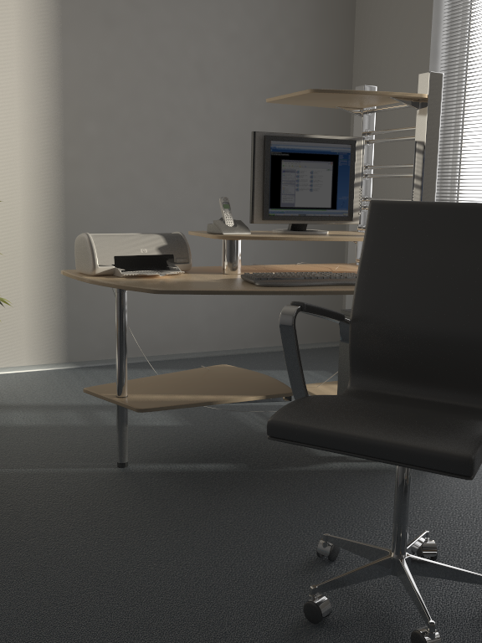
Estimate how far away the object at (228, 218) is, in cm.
307.5
